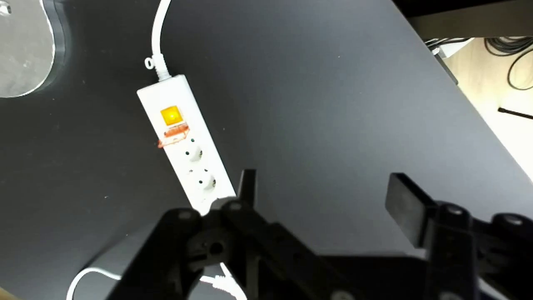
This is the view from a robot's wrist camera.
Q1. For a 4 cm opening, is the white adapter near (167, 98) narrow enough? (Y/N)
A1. N

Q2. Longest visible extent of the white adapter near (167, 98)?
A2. 17 cm

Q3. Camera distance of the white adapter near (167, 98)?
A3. 35 cm

